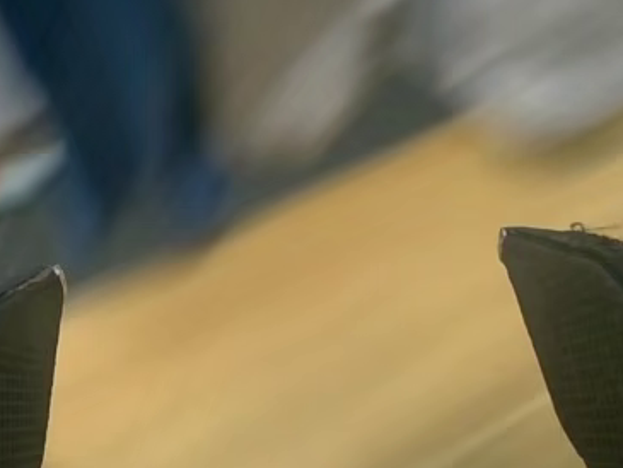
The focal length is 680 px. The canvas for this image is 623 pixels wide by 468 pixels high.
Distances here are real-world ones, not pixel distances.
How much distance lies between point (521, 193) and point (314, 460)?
12.0cm

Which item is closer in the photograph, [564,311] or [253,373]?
[564,311]

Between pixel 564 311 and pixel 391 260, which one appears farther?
pixel 391 260

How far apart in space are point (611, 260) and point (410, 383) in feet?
0.398

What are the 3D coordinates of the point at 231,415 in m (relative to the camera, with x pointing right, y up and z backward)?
(-0.023, -0.052, -0.192)

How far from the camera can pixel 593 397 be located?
3.34 inches

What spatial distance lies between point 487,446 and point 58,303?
129 mm

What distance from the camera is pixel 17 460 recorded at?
78 mm

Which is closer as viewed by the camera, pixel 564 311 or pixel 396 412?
pixel 564 311

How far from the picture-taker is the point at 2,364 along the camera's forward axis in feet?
0.249

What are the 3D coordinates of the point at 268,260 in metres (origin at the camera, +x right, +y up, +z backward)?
(-0.014, -0.009, -0.227)

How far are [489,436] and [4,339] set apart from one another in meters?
0.148

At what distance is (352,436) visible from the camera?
0.189 meters

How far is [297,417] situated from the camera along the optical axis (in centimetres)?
19.2

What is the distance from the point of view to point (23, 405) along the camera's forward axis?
0.082m

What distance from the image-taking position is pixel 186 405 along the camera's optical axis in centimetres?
19.4

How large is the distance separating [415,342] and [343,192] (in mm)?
64

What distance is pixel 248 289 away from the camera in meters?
0.220

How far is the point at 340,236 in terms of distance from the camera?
233mm

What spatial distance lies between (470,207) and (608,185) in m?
0.049

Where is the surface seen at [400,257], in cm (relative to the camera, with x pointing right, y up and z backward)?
(2.9, -0.7, -22.8)
